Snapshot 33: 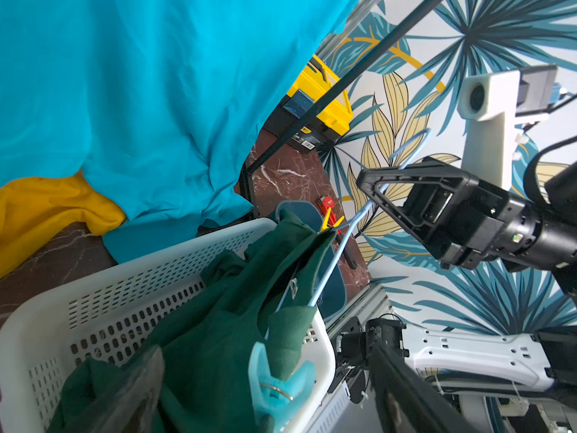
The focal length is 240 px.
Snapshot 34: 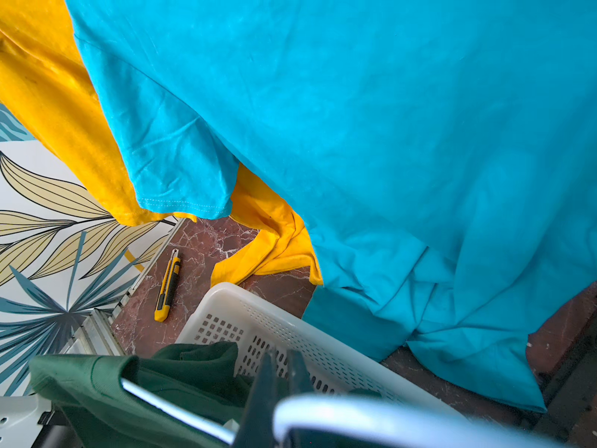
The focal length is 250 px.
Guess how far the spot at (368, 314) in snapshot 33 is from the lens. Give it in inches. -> 28.2 inches
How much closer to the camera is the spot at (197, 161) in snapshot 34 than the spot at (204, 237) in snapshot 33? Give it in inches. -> 2.7 inches
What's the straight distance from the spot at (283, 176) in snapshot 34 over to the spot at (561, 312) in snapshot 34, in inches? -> 13.5 inches
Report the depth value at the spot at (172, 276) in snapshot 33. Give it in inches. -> 12.8 inches
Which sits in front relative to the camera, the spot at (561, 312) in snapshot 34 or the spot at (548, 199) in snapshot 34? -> the spot at (548, 199) in snapshot 34
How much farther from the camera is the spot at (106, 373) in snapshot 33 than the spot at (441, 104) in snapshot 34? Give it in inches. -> 1.9 inches
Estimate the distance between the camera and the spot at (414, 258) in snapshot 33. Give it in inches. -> 30.0 inches
